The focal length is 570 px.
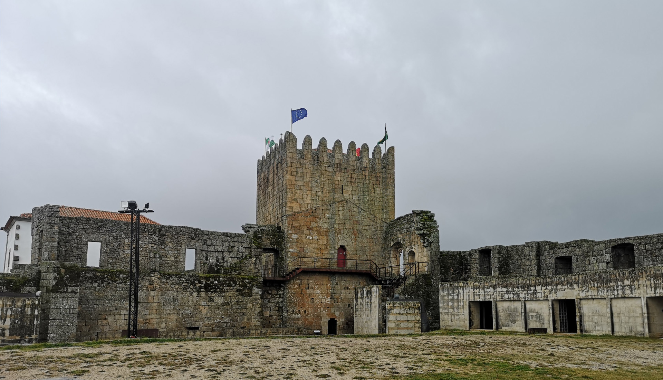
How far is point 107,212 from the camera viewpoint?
41062mm

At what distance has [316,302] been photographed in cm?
3056

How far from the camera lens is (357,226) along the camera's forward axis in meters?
32.9

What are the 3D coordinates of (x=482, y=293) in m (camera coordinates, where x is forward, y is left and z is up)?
(25.27, -6.67, -4.55)

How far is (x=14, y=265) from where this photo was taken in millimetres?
26438

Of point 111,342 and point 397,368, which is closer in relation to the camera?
point 397,368

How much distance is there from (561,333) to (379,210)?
14.3 metres

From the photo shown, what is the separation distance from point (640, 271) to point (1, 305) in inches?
842

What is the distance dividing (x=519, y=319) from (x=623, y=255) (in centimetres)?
554

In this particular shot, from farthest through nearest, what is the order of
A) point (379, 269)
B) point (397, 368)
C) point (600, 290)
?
point (379, 269) → point (600, 290) → point (397, 368)

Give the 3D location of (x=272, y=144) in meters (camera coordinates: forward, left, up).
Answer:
(34.78, 3.55, 2.73)

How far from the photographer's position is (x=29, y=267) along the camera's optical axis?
74.7 feet

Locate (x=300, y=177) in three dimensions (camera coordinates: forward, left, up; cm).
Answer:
(3216, 175, 73)

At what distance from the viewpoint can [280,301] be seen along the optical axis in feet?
98.4

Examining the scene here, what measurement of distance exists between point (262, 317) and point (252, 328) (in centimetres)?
177

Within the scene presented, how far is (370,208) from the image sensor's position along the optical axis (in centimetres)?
3356

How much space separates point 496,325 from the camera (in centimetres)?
2441

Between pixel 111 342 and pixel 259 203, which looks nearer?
pixel 111 342

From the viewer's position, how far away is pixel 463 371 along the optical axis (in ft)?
42.7

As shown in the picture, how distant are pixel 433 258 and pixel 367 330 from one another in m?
5.07

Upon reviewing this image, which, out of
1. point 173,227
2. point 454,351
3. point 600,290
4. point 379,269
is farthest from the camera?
point 379,269

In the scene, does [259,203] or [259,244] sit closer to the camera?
[259,244]

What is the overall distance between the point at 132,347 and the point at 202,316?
384 inches
